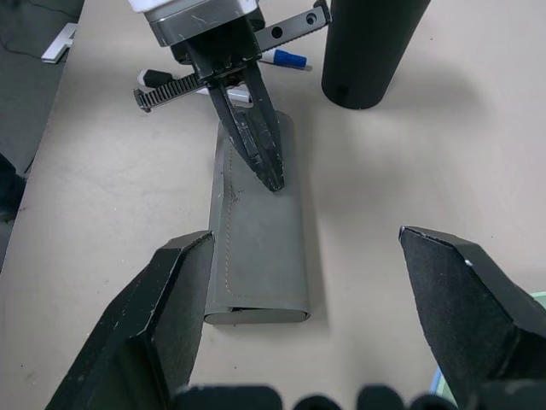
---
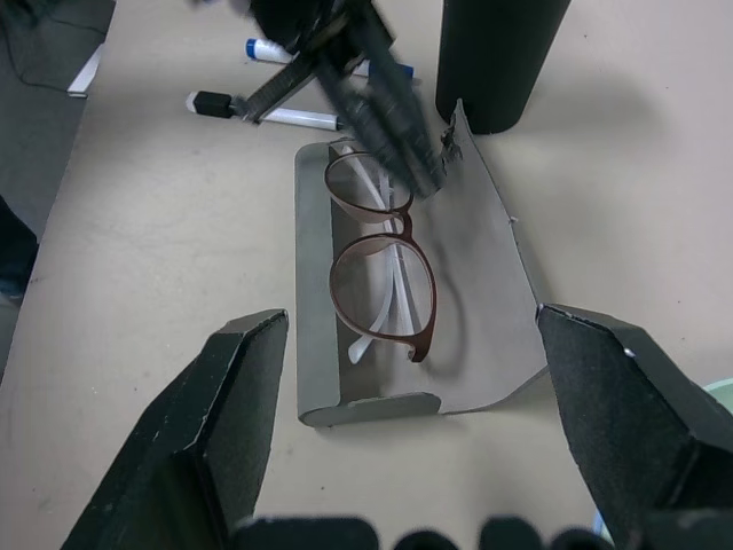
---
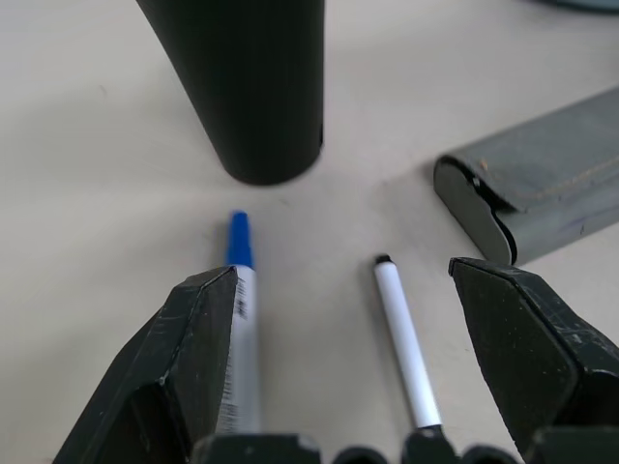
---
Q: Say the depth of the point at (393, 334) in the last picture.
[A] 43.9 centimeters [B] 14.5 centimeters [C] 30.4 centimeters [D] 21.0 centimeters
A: [B]
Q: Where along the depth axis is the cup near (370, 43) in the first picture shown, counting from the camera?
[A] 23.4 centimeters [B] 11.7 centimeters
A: [A]
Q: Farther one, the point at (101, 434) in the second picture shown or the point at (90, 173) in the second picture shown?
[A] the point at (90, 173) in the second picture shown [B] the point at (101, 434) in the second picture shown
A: [A]
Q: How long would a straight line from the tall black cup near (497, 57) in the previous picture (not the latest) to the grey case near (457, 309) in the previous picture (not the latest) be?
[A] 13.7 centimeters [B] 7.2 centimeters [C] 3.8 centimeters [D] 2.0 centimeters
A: [A]
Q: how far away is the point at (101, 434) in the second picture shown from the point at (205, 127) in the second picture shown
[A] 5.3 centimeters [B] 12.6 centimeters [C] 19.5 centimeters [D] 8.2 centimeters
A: [C]
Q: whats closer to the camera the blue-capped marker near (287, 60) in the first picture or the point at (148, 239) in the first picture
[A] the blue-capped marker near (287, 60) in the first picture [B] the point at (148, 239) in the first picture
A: [B]
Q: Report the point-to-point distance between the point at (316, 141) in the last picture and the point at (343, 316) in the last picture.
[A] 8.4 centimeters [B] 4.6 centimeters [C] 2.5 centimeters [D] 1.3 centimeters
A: [A]
